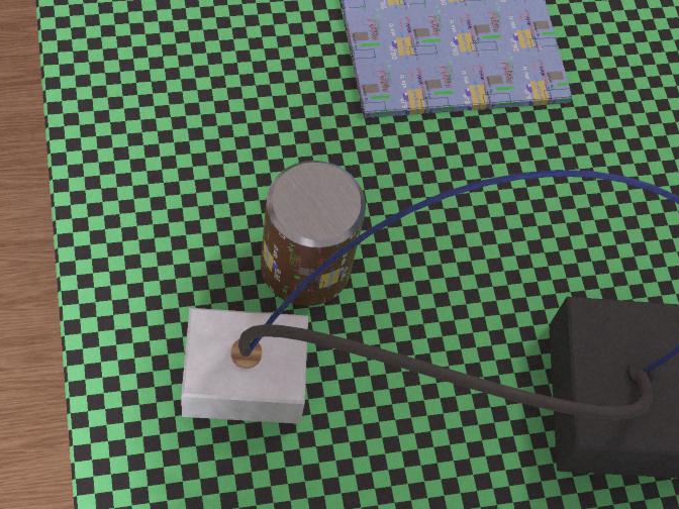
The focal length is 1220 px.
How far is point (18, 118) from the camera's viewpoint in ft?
6.239

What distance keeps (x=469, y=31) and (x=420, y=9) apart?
0.162 ft

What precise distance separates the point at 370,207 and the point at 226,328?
18.6 cm

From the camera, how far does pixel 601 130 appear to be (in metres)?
1.094

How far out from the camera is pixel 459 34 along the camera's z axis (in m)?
1.116

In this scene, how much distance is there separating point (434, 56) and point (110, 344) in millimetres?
392

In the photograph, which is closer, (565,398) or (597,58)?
(565,398)

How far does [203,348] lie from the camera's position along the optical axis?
0.910 metres

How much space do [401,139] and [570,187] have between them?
6.01 inches

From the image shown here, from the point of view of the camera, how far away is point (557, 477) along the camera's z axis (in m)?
0.941

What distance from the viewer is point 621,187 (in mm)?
1069

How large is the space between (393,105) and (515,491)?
35.3 centimetres

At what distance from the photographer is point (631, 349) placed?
93.2 centimetres

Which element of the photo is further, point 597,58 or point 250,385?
point 597,58

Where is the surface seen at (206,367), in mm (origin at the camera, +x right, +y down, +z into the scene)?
(-98, 83, 903)

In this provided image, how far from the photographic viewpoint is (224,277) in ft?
3.251

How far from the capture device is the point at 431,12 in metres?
1.125

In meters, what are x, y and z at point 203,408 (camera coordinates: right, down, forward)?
(-0.101, 0.115, 0.914)

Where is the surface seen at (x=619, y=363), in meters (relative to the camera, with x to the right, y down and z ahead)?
(0.213, 0.082, 0.926)

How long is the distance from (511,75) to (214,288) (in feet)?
1.109
